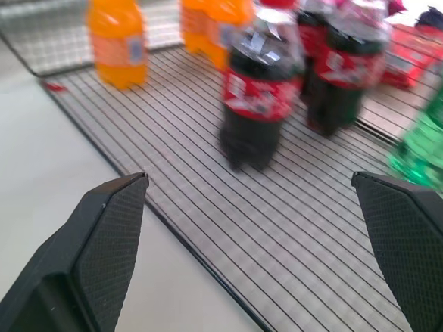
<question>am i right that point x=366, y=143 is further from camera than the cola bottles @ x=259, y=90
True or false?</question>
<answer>true</answer>
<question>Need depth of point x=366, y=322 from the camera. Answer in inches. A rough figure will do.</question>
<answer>8</answer>
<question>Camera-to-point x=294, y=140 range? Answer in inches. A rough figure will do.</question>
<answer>13</answer>
